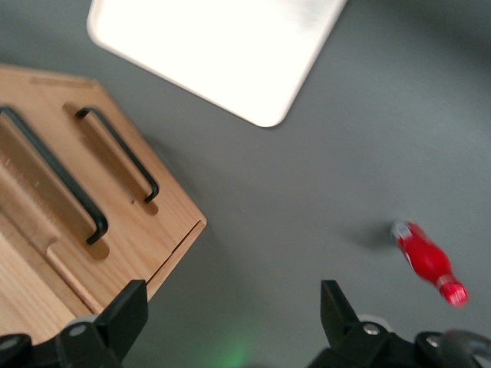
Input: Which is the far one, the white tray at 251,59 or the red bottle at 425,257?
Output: white tray
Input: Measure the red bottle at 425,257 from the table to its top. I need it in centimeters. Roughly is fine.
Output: 19
